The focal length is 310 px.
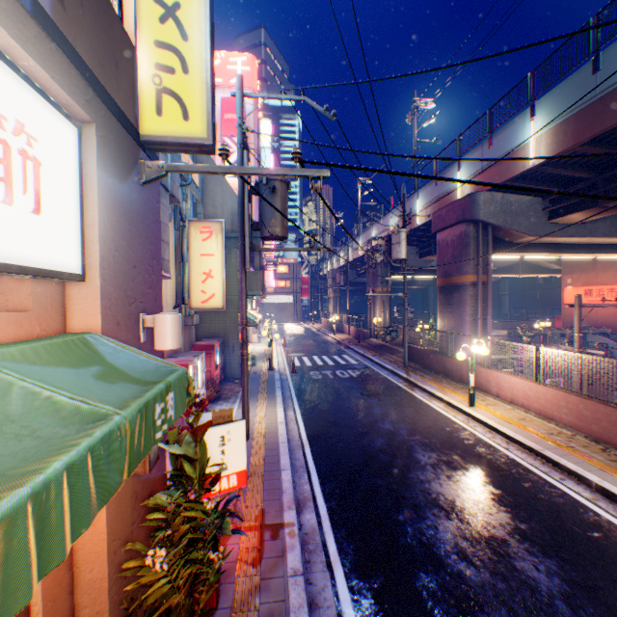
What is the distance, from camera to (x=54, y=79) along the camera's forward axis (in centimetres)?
219

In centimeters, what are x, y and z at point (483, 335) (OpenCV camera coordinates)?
(932, 146, 1644)

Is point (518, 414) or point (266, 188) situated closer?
point (266, 188)

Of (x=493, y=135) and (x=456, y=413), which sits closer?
(x=456, y=413)

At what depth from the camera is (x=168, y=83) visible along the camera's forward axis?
367 cm

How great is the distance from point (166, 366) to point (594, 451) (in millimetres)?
10154

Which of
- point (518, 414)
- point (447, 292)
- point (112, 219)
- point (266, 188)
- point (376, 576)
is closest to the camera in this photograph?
point (112, 219)

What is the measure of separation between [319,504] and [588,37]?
16.5 meters

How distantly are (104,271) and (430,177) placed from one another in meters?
3.48

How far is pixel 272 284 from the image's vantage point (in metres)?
38.7

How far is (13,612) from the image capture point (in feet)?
2.99

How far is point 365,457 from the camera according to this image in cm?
793

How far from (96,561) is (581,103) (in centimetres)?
1687

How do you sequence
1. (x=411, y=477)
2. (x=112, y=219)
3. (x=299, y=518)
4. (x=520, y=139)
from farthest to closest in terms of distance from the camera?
(x=520, y=139) > (x=411, y=477) > (x=299, y=518) > (x=112, y=219)

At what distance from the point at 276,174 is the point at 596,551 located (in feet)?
24.5

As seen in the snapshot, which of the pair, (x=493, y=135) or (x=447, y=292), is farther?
(x=447, y=292)

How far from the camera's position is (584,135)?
422 inches

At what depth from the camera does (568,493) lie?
637cm

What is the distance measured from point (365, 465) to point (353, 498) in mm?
1377

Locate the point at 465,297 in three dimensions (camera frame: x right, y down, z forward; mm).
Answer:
(8339, -590, 16422)

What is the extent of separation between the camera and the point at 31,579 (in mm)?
962

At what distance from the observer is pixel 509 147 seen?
14023 millimetres

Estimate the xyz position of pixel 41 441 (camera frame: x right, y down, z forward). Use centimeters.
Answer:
(-115, 57, 133)
